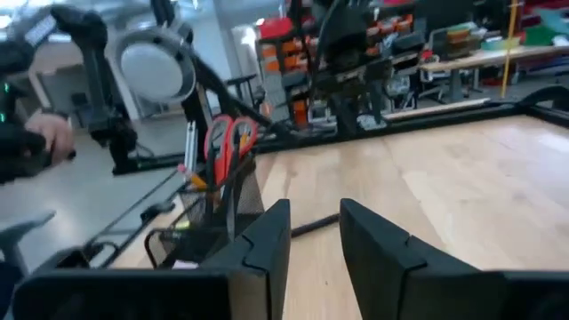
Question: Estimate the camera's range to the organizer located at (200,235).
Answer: approximately 12.9 inches

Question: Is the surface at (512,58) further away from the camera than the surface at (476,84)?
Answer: no

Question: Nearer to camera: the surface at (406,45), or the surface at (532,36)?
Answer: the surface at (406,45)

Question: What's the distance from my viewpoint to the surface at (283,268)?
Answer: approximately 3.2 inches

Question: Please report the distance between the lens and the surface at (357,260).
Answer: approximately 3.3 inches

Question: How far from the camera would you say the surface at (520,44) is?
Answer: approximately 79.7 inches

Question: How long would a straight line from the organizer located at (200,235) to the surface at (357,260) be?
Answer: approximately 10.8 inches

